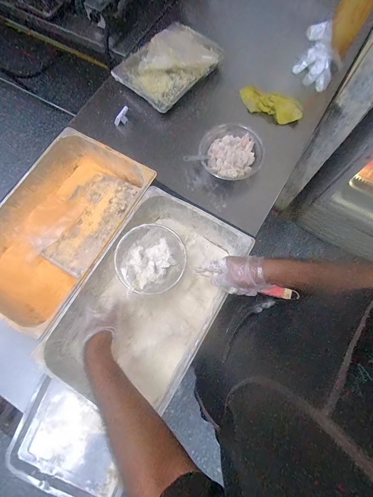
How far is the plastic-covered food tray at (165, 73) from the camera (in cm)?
96.4
